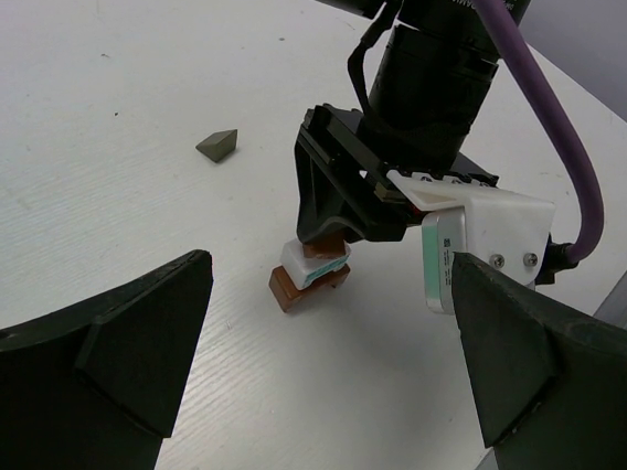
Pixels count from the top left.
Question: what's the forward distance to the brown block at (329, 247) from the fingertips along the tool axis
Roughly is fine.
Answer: 99 mm

